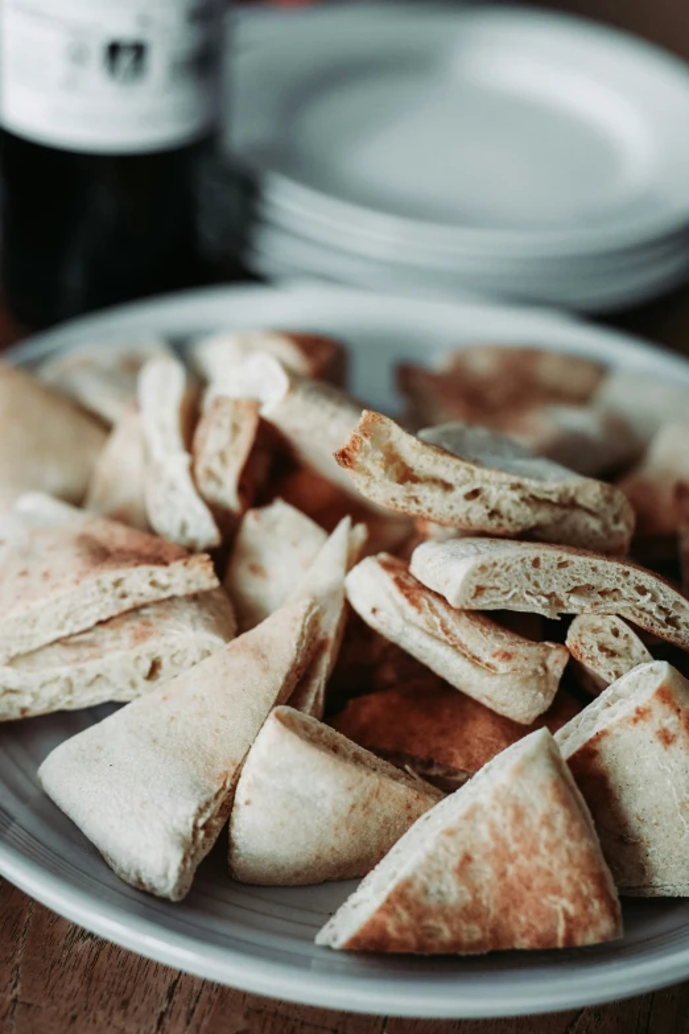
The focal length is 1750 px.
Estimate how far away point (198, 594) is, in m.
0.493
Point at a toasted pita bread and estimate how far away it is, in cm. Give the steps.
Pixel: (178, 757)
Endpoints: (97, 847), (310, 604)
Span in pixels = √((310 - 97)² + (847 - 604)²) = 323 px
Real span ≈ 8.3 cm
Depth = focal length · real span / span in pixels = 1750 · 8.3 / 323 = 45.0 cm
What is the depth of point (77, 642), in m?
0.482
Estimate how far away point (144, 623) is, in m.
0.483
